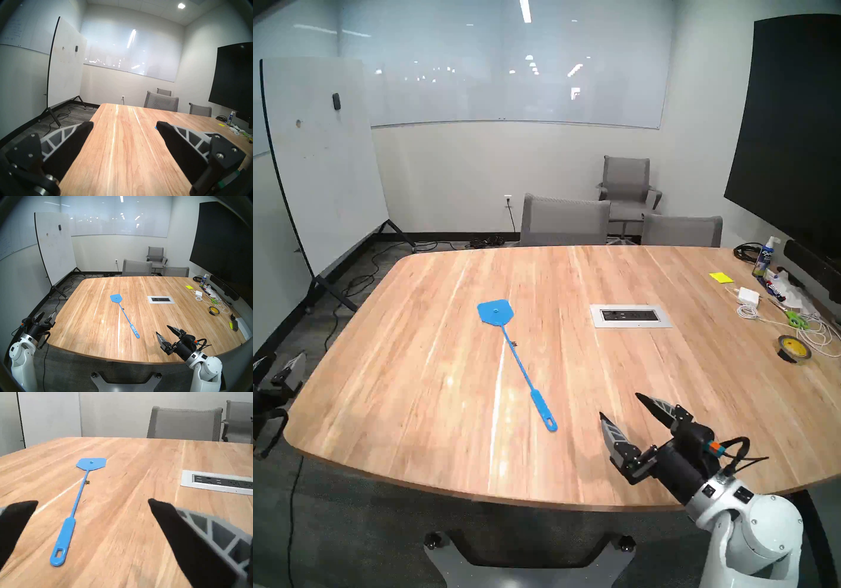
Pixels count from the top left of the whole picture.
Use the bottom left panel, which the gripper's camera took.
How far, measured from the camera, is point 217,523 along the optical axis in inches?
3.32

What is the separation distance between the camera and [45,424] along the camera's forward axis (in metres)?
2.213

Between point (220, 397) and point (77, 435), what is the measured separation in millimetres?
2220

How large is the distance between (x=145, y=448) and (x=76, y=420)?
92.77 inches

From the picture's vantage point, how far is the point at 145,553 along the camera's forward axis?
0.973 ft

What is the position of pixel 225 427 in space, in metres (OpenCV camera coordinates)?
(1.259, -0.749, 2.250)

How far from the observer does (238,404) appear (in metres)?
2.208

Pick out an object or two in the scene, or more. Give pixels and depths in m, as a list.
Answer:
- blue fly swatter (78,501): 0.422 m
- silver outlet panel (227,483): 0.519 m
- bug (87,482): 0.514 m
- wood table (126,571): 0.263 m

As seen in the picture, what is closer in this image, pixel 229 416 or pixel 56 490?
pixel 56 490

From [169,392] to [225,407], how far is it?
78.6cm

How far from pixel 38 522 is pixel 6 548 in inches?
11.47

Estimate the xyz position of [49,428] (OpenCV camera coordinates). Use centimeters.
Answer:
(-105.1, -82.7, 228.5)

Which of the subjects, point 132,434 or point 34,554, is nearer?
point 34,554

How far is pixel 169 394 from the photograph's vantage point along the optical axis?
2503 millimetres

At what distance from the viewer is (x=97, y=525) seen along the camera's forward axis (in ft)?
1.142

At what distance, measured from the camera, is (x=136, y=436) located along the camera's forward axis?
294.1 cm

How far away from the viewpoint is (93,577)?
25.2 centimetres

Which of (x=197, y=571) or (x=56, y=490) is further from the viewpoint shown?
(x=56, y=490)
